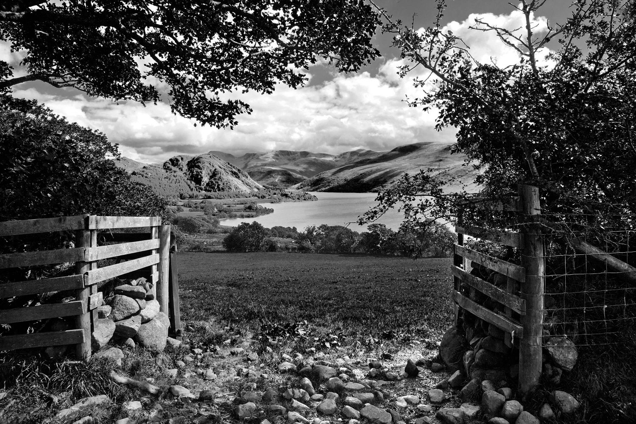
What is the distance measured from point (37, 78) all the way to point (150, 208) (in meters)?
17.6

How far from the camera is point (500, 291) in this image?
607 cm

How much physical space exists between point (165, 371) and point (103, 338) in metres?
1.30

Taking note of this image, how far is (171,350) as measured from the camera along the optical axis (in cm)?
846

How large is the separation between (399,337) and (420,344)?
29.0 inches

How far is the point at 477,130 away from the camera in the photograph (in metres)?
6.07

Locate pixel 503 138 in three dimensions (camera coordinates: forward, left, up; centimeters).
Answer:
(585, -291, 116)

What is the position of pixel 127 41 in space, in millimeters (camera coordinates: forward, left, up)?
(8852, 4540, 4055)

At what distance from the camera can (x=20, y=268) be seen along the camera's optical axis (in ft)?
22.0

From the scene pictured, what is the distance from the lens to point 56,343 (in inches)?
237

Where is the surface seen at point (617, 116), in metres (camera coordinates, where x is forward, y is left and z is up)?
(5.62, -4.53, 1.44)

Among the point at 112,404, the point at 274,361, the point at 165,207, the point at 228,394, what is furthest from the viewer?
the point at 165,207

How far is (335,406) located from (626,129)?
6086 millimetres

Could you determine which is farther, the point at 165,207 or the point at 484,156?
the point at 165,207

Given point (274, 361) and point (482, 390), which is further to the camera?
point (274, 361)

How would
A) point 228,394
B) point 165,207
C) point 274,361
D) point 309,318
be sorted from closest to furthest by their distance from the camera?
point 228,394, point 274,361, point 309,318, point 165,207

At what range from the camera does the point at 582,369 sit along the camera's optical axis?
5.50m

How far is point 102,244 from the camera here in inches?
389

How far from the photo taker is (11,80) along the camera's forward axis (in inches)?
332

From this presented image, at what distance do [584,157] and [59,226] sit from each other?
27.5ft

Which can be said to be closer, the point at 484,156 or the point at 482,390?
the point at 482,390

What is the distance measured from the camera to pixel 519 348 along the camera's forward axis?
18.8 ft

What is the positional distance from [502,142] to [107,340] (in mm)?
7953
